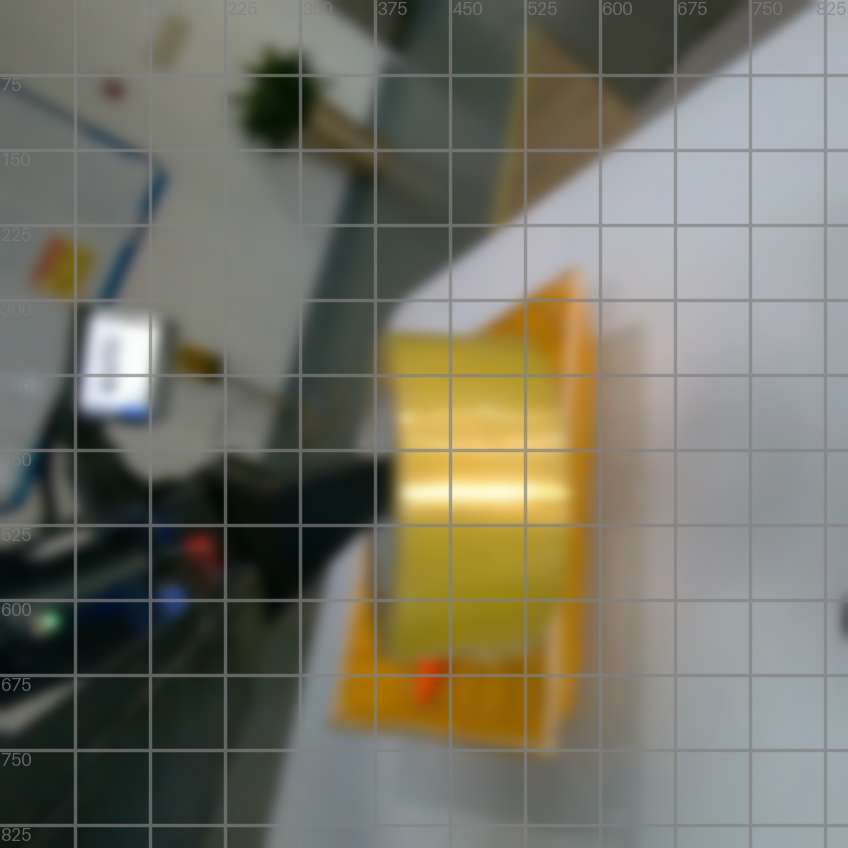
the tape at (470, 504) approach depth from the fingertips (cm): 8.6
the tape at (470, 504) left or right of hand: left
